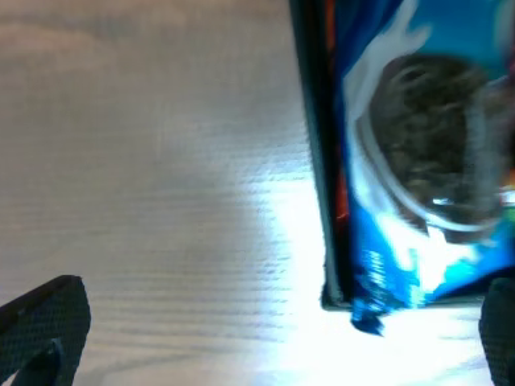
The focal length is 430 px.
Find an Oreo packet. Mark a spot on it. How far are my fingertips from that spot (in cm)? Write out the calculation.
Where the fingertips would meet: pixel (276, 300), depth ≈ 9.5 cm
Oreo packet: pixel (425, 4), depth ≈ 8.3 cm
Ahead = object depth − fingertip depth = 8.3 − 9.5 = -1.2 cm
Right of the fingertips ≈ 2.9 cm
Down from the fingertips ≈ -6.2 cm
Total distance = √(ahead² + right² + down²) = √((-1.2)² + 2.9² + (-6.2)²) = 6.9 cm
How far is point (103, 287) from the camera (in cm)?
24.0
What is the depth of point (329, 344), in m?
0.231
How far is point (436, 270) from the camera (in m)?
0.104
